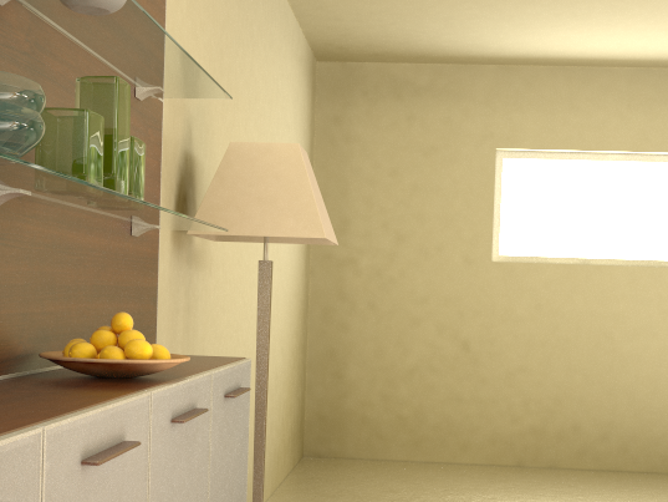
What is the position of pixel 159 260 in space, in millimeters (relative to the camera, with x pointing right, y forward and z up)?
(-599, 3808, -36)

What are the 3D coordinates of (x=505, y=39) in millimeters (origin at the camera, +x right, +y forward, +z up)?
(1152, 7524, 1412)

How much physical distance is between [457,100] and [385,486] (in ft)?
9.78

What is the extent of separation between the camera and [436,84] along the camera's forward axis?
8.37m

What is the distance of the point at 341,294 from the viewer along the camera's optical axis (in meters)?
8.37

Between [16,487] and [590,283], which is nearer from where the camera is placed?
[16,487]

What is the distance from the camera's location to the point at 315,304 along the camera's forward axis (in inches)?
330

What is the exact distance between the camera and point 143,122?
11.2 feet

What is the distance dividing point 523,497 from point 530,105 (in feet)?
9.84

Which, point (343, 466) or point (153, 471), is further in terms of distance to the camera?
point (343, 466)

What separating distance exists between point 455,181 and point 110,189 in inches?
248

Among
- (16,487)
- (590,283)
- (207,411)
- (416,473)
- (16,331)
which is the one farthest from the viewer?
(590,283)

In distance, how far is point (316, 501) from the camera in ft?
21.5

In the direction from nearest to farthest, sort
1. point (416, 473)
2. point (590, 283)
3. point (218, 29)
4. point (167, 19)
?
point (167, 19), point (218, 29), point (416, 473), point (590, 283)

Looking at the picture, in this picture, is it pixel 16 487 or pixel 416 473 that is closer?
pixel 16 487

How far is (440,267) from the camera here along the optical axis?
831cm

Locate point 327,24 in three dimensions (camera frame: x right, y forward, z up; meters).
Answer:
(-0.04, 7.30, 1.46)

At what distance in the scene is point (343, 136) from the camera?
27.6 ft

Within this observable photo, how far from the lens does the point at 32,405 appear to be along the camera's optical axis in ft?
6.06

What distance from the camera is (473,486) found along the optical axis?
7266 millimetres

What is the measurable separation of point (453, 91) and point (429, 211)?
906 millimetres

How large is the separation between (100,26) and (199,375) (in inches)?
33.2

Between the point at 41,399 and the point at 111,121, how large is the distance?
71 cm
